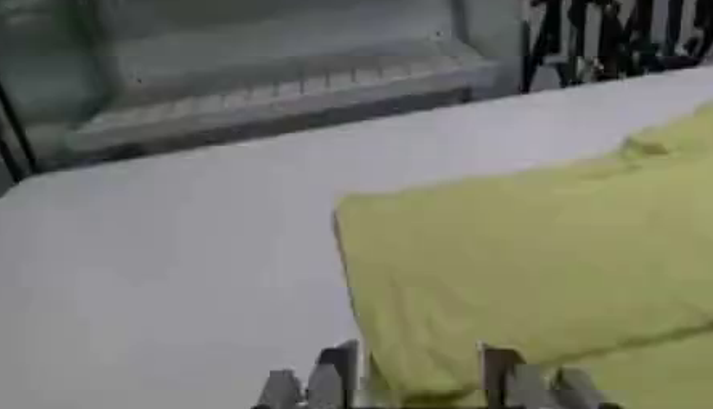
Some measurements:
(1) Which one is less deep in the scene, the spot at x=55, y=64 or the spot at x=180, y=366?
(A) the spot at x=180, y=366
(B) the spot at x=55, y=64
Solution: (A) the spot at x=180, y=366
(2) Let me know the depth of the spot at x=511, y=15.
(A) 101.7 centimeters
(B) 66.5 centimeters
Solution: (A) 101.7 centimeters
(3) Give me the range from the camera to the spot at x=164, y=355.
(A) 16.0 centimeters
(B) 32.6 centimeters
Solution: (B) 32.6 centimeters
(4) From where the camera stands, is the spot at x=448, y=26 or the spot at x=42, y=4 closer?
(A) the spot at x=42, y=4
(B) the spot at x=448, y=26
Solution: (A) the spot at x=42, y=4
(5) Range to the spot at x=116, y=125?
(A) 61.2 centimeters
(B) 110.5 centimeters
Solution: (B) 110.5 centimeters
